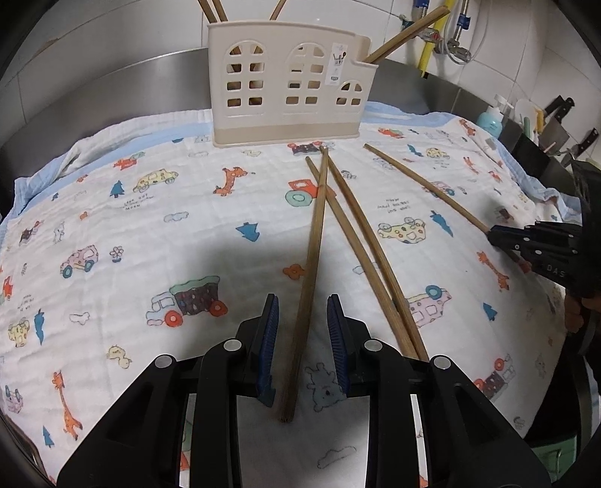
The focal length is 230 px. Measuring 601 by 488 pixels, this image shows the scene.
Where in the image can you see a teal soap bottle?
(490,120)

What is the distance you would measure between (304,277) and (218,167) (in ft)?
0.47

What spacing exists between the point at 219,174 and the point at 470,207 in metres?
0.29

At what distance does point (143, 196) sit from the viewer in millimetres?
174

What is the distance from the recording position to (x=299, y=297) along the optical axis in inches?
5.43

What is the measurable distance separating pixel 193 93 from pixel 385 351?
1.163ft

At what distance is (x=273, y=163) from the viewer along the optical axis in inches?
8.71

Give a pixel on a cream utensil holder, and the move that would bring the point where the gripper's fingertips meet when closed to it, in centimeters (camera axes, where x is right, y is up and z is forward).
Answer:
[286,124], offset (-1.9, 16.8, 10.5)

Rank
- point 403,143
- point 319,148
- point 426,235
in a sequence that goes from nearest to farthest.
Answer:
point 426,235 < point 319,148 < point 403,143

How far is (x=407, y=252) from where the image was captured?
17.0cm

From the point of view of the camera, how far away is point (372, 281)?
148 millimetres

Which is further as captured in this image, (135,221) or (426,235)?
(426,235)

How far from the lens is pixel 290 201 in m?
0.19

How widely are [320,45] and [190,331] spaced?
26.6 cm

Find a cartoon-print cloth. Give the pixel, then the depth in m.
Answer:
[150,225], 0.156 m

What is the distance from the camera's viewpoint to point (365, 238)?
173 mm

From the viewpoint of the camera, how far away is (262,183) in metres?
0.20

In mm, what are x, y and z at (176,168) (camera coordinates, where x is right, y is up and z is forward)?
(-130, 76, 203)

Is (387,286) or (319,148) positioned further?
(319,148)

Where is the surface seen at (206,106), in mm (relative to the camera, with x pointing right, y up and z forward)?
(-140, 198, 273)

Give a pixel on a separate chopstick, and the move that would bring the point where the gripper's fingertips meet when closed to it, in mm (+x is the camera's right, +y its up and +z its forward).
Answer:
(425, 184), offset (141, 102, 104)
